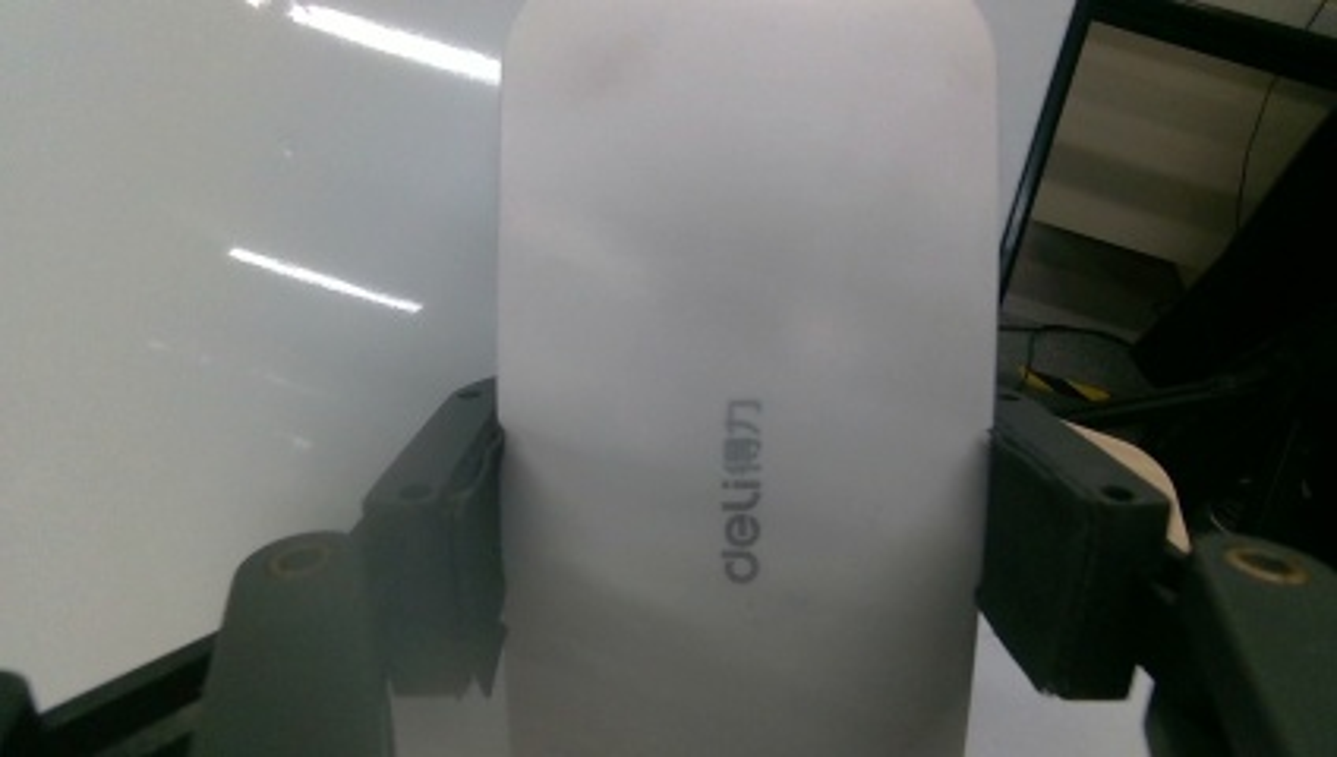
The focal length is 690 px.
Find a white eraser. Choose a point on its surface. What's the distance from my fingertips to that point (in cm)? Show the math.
Where the fingertips would meet: pixel (721, 418), depth ~ 11.2 cm
White eraser: pixel (752, 380), depth ~ 8.4 cm
Forward = object depth - fingertip depth = 8.4 - 11.2 = -2.8 cm
Right of the fingertips ~ 0.2 cm
Down from the fingertips ~ -0.6 cm
Distance = sqrt(forward**2 + right**2 + down**2) = sqrt((-2.8)**2 + 0.2**2 + (-0.6)**2) = 2.9 cm
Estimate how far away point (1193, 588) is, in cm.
6.3
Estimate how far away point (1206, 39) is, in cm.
82.1
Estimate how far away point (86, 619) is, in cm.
22.2
